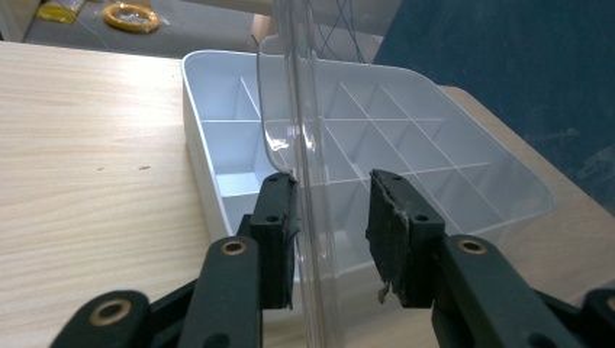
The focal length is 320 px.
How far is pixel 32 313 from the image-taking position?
0.595 ft

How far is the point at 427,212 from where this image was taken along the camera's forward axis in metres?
0.078

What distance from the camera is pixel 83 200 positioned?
0.239 metres

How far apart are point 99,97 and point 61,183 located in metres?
0.118

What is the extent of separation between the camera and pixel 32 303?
185 mm

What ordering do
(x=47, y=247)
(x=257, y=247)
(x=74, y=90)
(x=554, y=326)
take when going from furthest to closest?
(x=74, y=90), (x=47, y=247), (x=257, y=247), (x=554, y=326)

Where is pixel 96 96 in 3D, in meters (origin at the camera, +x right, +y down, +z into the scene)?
(-0.218, -0.080, 0.322)

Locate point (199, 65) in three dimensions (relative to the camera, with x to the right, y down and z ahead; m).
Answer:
(-0.100, -0.100, 0.291)

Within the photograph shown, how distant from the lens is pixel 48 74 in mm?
323

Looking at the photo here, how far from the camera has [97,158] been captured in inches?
10.62

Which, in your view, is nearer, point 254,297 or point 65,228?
point 254,297

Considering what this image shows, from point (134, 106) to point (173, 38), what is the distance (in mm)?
1705

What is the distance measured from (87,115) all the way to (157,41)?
1.656 m

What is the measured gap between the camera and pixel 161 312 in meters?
0.062

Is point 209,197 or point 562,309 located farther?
point 209,197

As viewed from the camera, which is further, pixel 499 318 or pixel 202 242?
pixel 202 242

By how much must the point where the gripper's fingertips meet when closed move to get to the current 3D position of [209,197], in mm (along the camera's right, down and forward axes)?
(-75, 8, 98)

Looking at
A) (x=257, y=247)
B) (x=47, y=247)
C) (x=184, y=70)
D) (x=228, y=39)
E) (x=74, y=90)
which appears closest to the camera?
(x=257, y=247)

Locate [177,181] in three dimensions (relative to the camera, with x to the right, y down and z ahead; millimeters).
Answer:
(-115, 7, 279)

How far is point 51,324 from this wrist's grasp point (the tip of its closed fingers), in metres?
0.189

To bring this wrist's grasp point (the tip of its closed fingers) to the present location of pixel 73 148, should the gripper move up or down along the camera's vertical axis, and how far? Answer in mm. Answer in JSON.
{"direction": "up", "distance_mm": 30}

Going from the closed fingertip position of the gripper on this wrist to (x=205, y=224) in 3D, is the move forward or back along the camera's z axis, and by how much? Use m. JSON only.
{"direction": "forward", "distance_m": 0.144}

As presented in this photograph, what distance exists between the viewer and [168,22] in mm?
1882

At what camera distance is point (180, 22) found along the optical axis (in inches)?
75.94

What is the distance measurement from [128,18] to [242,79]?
1.874 m

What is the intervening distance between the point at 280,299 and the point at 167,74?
382 mm

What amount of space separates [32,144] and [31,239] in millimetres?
97
